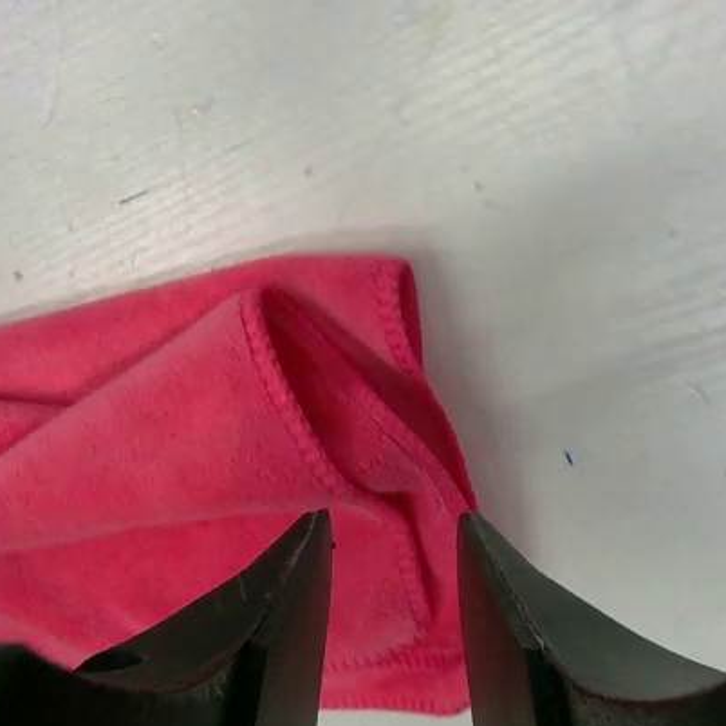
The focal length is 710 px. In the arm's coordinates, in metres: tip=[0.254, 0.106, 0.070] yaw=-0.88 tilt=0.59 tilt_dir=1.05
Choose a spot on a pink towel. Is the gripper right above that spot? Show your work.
Pink towel: pixel (42, 483)
Going straight down, the gripper lands at: (423, 475)
Gap right in the image ≈ -0.103 m
Gap up in the image ≈ -0.007 m
Image right, in the arm's axes = (cos(yaw), sin(yaw)) = (cos(-0.88), sin(-0.88)) = (0.637, -0.771)
Image up, in the arm's axes = (-sin(yaw), cos(yaw)) = (0.771, 0.637)
Move = gap right * image right + gap up * image up = -0.103 * (0.637, -0.771) + (-0.007) * (0.771, 0.637) = (-0.071, 0.075) m
Target = tip + move = (0.254, 0.106) + (-0.071, 0.075) = (0.183, 0.181) m
Length of the move = sqrt((-0.071)^2 + 0.075^2) = 0.103 m
Lined up (within 0.02 m)? 0.103 >= 0.02, so no
